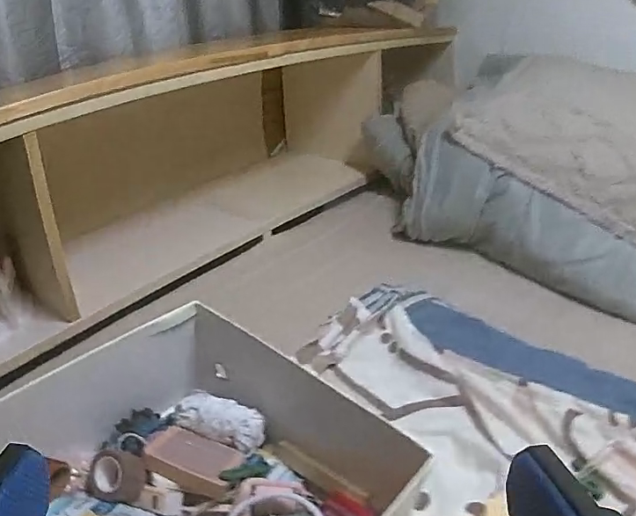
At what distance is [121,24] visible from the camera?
2.804ft

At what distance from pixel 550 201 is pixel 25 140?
0.714 metres

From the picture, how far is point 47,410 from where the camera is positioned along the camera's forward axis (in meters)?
0.387

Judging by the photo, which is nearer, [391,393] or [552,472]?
[552,472]

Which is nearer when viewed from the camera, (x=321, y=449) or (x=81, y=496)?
(x=81, y=496)

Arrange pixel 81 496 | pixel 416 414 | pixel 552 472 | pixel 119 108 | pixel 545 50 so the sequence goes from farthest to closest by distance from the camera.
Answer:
pixel 545 50 → pixel 119 108 → pixel 416 414 → pixel 81 496 → pixel 552 472

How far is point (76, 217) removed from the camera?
851 millimetres

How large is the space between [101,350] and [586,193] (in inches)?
27.52

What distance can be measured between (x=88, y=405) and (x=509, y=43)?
114.1cm

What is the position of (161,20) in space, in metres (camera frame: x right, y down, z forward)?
(-0.280, -0.442, 0.905)

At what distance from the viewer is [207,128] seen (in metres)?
1.029

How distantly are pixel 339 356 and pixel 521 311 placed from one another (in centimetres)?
29.8

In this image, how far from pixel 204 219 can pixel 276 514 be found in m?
0.597

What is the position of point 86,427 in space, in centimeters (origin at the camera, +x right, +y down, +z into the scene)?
(-20.2, 14.7, 42.8)

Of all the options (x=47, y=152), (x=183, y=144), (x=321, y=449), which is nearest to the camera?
(x=321, y=449)

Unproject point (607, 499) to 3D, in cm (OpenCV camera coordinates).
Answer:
(27.5, 21.9, 42.0)

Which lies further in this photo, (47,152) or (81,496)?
(47,152)

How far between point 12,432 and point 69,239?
0.539m

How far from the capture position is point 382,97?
1029 mm

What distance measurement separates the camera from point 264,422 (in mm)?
479

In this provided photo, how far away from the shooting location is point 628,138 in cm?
76.9

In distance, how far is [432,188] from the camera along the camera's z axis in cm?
83.9

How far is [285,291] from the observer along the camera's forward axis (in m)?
0.747
